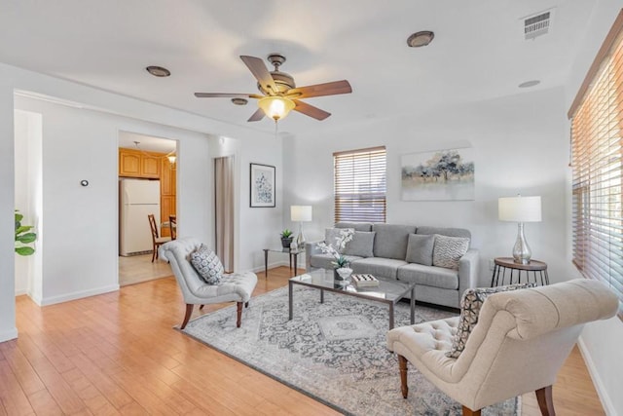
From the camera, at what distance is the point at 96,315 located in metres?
3.26

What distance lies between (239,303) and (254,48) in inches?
90.8

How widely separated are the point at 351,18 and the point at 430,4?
511 mm

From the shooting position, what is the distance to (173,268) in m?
2.91

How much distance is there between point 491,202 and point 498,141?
762 mm

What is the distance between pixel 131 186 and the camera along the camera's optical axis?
665 cm

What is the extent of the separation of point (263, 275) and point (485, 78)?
4.16m

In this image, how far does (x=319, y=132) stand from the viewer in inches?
211

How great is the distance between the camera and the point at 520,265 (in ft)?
10.0

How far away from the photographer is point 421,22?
6.94 feet

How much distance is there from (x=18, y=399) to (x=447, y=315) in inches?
143

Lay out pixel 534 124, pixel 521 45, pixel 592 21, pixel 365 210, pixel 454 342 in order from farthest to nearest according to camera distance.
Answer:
pixel 365 210 → pixel 534 124 → pixel 521 45 → pixel 592 21 → pixel 454 342

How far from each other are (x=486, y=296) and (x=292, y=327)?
1.97 metres

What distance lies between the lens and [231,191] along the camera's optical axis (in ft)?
17.2

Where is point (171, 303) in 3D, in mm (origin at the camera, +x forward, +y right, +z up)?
(3633, -1713, -1170)

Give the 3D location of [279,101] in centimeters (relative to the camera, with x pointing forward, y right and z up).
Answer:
(253, -27, 90)

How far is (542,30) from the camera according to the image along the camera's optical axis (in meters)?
2.20

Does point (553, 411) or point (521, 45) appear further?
point (521, 45)

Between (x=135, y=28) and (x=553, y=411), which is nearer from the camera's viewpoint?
(x=553, y=411)

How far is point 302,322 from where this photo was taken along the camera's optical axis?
302cm

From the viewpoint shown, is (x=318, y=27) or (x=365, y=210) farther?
(x=365, y=210)

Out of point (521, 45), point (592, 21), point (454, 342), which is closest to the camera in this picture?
point (454, 342)

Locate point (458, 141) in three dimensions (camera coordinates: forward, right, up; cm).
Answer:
(401, 200, 90)
